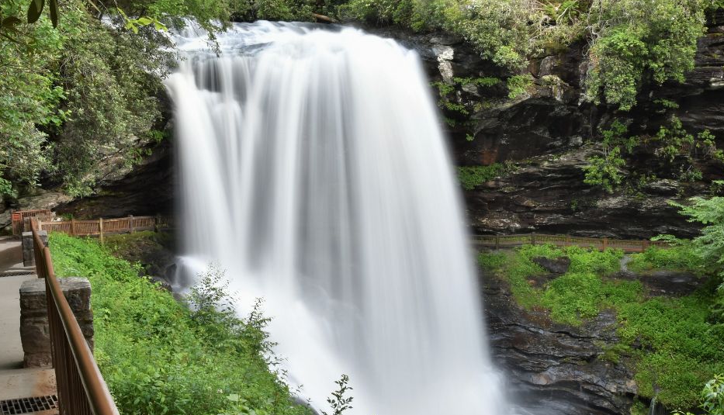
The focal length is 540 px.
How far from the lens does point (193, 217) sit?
18.1 metres

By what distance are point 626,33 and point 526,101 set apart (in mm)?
3675

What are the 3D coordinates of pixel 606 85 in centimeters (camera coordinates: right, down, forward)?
(838, -417, 1927)

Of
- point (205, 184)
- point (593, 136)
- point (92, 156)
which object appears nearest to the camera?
point (92, 156)

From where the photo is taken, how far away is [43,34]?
881 centimetres

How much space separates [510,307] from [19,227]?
17875 millimetres

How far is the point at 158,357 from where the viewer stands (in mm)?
7037

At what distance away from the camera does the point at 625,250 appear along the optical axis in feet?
68.2

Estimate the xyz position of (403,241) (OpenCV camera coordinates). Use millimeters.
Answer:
(1509, 1267, 19791)

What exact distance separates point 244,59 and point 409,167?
7.18m

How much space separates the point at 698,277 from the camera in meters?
18.5

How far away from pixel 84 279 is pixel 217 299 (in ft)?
23.3

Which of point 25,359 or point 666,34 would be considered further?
point 666,34

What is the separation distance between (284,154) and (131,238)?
19.9 ft

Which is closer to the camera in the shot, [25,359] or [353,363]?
[25,359]

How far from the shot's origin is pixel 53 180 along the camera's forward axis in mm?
16354

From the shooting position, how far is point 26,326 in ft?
17.1

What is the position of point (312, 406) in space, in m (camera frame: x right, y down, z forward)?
(-1.10, 4.38, 11.54)

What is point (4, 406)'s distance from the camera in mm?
4410

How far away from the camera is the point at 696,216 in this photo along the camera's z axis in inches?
684

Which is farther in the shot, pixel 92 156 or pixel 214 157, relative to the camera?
pixel 214 157

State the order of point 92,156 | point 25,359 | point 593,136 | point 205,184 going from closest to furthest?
point 25,359 → point 92,156 → point 205,184 → point 593,136

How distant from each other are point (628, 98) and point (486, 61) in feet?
16.4
